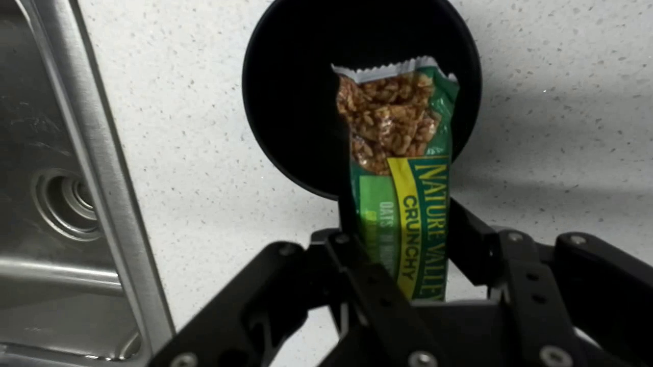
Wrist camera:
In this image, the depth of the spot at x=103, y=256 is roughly 37.9 cm.
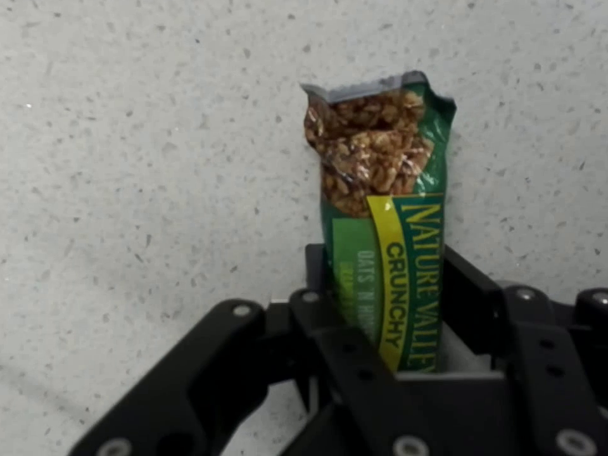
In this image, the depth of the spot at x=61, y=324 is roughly 18.9 cm.
